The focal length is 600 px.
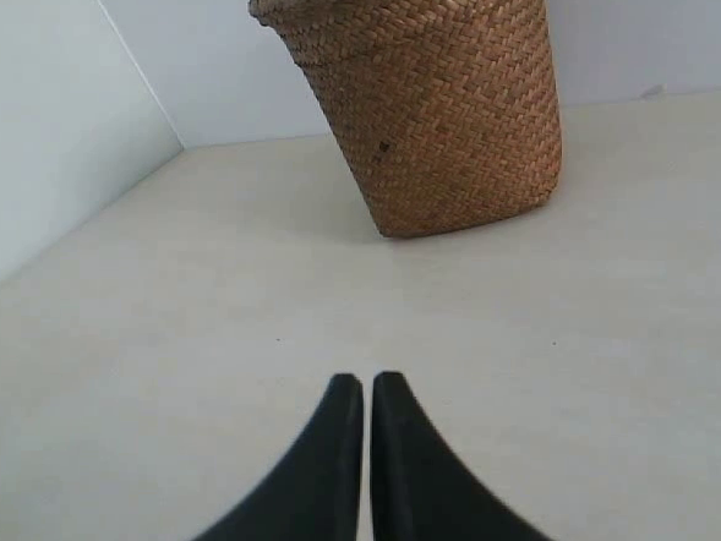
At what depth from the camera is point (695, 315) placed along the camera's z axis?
1.229 feet

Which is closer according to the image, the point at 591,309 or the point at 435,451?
the point at 435,451

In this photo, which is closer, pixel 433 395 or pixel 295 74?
pixel 433 395

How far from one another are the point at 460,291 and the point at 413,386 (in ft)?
0.331

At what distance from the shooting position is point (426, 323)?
0.467m

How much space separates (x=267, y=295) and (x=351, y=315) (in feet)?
0.389

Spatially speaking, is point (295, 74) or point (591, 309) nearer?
point (591, 309)

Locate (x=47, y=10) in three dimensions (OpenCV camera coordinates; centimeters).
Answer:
(-48.9, -40.7, 95.0)

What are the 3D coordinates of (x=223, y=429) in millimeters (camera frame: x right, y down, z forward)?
(-103, 119, 460)

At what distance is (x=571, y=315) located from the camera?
0.415 m

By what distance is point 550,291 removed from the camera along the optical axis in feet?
1.452

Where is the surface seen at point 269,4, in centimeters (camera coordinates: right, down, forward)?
(-6.8, -19.9, 45.1)

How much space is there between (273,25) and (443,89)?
14.4 centimetres

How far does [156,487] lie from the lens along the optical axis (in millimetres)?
436

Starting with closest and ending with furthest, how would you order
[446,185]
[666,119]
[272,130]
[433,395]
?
[433,395] < [446,185] < [666,119] < [272,130]

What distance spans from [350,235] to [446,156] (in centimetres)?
17.1

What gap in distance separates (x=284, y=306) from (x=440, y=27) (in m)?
0.281

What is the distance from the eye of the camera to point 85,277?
2.720 feet

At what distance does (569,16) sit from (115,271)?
2.045 ft

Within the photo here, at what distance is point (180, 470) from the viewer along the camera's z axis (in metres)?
0.441

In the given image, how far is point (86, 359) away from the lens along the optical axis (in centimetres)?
63.3

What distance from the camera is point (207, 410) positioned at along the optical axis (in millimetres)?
485

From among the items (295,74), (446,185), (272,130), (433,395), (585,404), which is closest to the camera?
(585,404)
